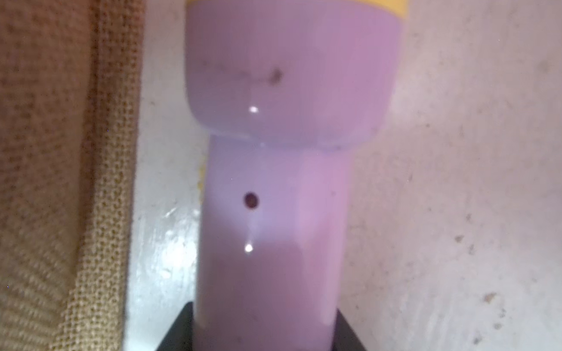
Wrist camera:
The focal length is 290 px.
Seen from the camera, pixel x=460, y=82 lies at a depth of 3.3 inches.
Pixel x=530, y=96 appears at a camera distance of 3.3 inches.
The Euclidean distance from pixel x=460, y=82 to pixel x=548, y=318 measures 2.8 inches.
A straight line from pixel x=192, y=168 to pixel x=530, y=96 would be 3.9 inches long.
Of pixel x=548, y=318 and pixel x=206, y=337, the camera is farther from pixel x=548, y=318.
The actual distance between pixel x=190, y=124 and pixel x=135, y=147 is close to 0.8 inches.
